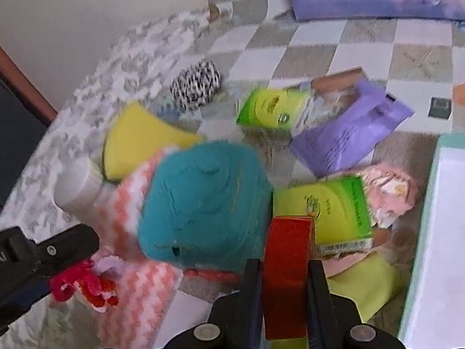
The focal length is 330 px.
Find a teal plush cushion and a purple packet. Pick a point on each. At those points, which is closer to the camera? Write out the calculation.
Teal plush cushion: pixel (206, 214), depth ≈ 19.1 cm
Purple packet: pixel (329, 148), depth ≈ 26.6 cm
Depths: 19.1 < 26.6
Closer: teal plush cushion
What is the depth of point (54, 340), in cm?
28.6
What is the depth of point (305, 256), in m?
0.12
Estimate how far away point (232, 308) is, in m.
0.09
